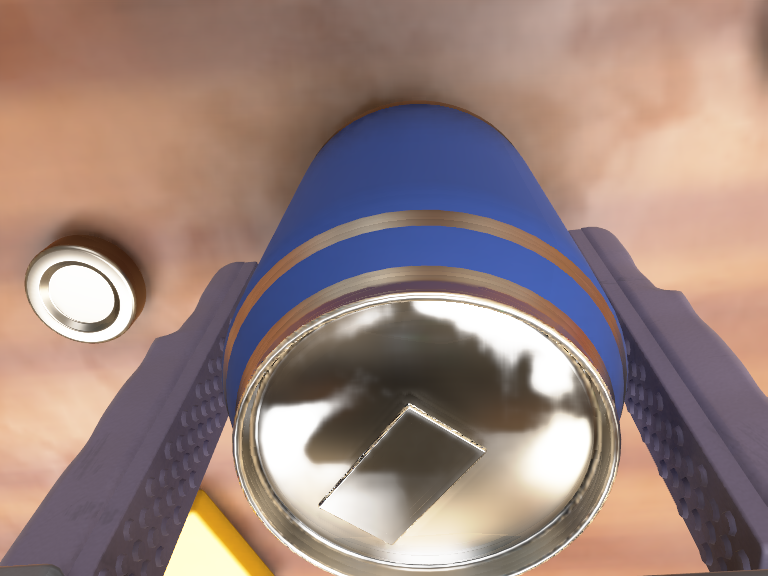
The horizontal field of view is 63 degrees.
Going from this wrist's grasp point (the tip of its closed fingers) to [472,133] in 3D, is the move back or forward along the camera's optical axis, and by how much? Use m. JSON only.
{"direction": "back", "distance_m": 0.034}

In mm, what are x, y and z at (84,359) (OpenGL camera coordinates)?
(-103, -25, -215)

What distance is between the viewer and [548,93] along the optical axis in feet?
0.560

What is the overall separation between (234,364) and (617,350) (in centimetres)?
5.7

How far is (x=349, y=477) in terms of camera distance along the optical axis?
0.304 ft

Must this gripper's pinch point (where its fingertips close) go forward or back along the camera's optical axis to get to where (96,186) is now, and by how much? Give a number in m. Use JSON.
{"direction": "forward", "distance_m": 0.019}

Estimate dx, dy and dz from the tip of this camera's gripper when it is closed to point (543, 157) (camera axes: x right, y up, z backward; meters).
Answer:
(0.038, 0.033, -0.010)

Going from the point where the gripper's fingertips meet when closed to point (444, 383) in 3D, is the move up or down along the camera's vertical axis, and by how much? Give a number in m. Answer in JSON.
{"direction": "down", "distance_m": 0.017}

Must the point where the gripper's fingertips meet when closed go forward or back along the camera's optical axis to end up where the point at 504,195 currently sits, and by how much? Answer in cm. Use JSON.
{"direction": "back", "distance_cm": 6.9}

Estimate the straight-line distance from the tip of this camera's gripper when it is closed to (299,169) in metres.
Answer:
0.047

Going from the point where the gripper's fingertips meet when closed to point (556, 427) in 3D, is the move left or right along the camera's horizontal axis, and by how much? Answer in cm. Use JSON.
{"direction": "right", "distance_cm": 1.7}

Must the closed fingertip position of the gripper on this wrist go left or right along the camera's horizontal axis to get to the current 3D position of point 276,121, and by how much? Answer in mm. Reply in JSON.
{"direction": "left", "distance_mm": 38}

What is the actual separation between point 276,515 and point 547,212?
66mm

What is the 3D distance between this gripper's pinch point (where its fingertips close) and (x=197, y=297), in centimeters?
7.7

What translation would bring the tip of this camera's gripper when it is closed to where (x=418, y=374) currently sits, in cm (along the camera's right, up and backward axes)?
(-0.3, -1.6, 8.3)

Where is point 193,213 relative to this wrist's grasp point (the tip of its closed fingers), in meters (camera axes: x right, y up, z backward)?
(-0.065, 0.019, -0.022)

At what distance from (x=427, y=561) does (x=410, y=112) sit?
9.6cm

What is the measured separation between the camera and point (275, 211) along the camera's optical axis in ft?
0.619

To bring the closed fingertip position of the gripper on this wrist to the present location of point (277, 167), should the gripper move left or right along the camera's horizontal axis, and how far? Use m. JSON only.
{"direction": "left", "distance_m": 0.039}

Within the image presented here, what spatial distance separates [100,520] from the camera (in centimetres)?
8.8
